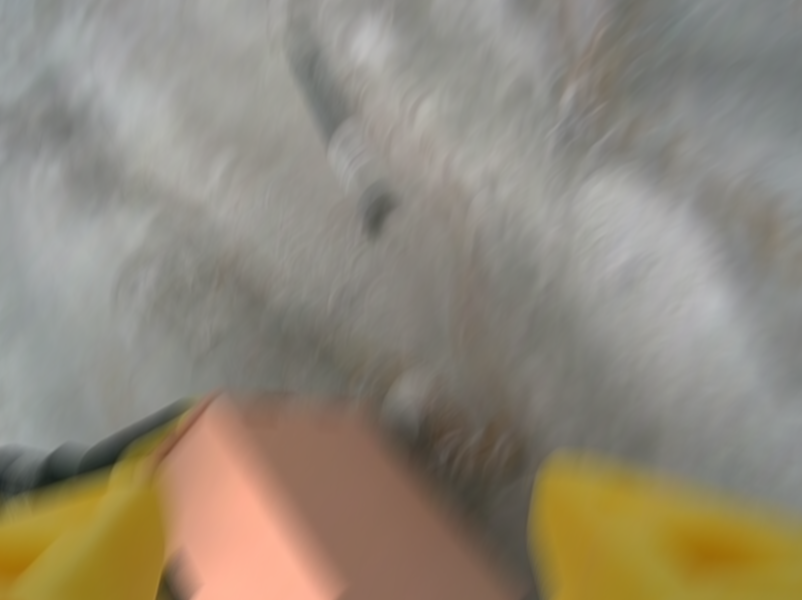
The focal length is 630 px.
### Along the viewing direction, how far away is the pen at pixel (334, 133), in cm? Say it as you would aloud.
Thirty-two centimetres.

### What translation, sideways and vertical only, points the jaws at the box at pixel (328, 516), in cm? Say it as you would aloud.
Left one centimetre; down seven centimetres.

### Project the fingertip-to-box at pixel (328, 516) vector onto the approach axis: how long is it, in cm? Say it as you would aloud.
Six centimetres.

